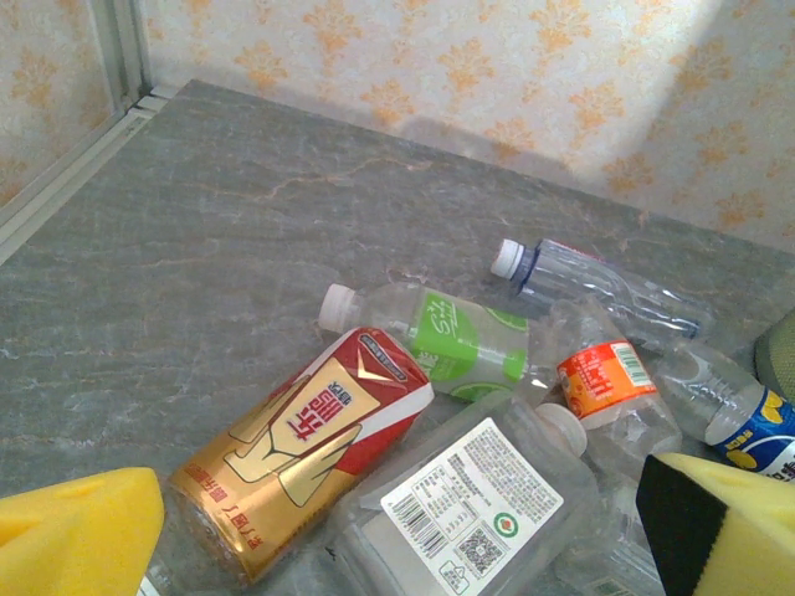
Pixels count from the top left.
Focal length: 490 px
Q: Would you need to slide right to line up with the white label at [478, 502]? Answer yes or no.
A: Yes.
Q: Forward distance along the gripper's pointing direction, fingertips to the white label at [478, 502]? Answer in m.
A: That'd be 0.11 m.
Q: What's the tool-frame vertical offset between the gripper's line and the white label at [478, 502]? Answer in m.
A: Move 0.13 m down.
